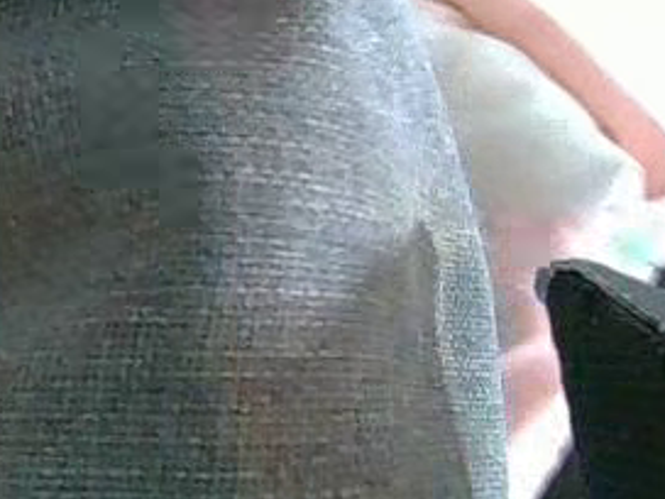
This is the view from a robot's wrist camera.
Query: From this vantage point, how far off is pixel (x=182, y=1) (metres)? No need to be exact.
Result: The depth is 0.09 m.
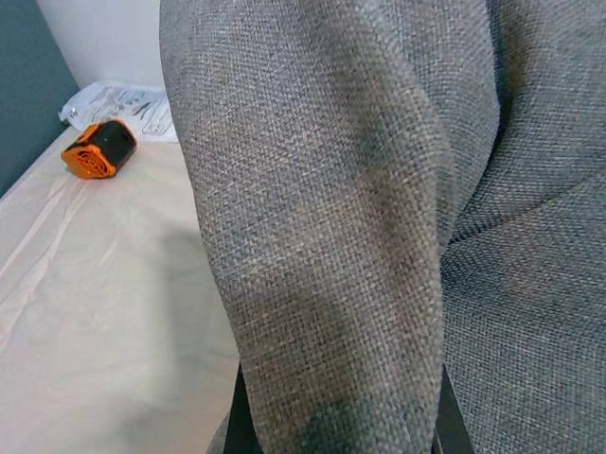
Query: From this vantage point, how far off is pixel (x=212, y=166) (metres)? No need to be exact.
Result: The depth is 0.07 m.
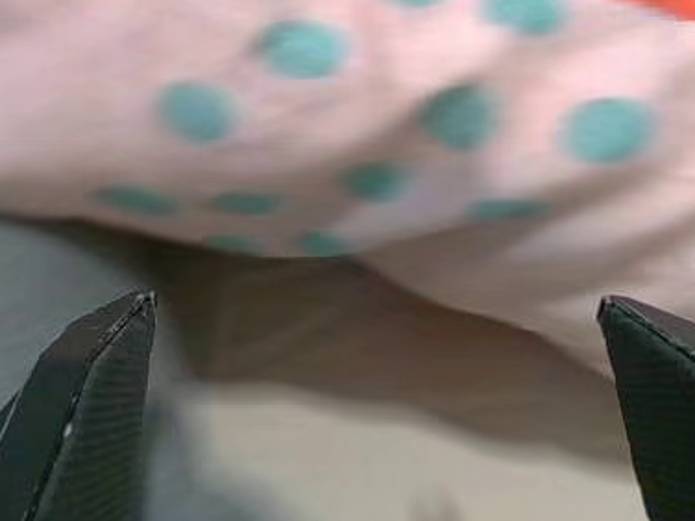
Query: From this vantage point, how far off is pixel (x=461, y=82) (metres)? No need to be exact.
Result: The depth is 0.14 m.
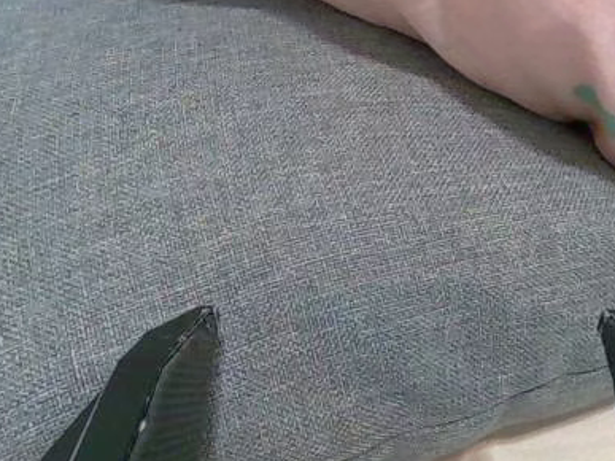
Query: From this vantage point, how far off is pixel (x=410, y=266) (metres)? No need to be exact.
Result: The depth is 0.13 m.
